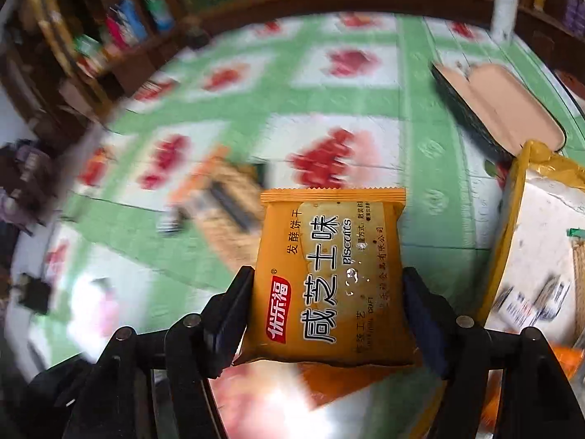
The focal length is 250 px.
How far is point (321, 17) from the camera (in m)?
0.457
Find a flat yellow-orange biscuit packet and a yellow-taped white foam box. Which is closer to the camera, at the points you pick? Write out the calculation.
Flat yellow-orange biscuit packet: pixel (330, 277), depth ≈ 10.8 cm
Yellow-taped white foam box: pixel (536, 207), depth ≈ 16.2 cm
Depths: 10.8 < 16.2
Closer to the camera: flat yellow-orange biscuit packet
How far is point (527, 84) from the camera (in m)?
0.263
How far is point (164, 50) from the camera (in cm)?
104.9
